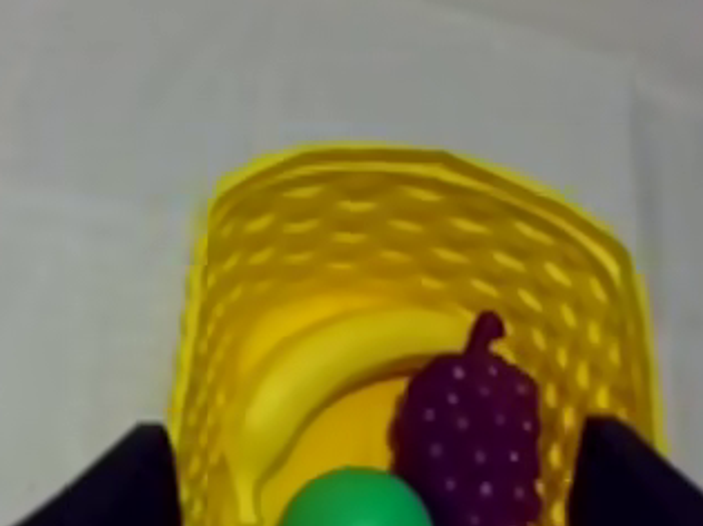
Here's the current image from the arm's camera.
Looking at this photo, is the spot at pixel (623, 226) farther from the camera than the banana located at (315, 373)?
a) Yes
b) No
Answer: a
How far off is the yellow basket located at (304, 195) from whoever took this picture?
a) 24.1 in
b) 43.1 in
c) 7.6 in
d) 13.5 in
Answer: d
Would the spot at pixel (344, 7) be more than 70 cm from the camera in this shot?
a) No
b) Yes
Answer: a
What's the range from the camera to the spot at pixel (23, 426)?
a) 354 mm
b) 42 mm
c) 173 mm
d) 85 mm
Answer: a
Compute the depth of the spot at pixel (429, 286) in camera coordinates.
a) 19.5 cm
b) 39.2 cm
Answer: b
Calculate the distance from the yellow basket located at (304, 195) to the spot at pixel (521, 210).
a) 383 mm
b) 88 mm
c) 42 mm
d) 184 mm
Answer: b
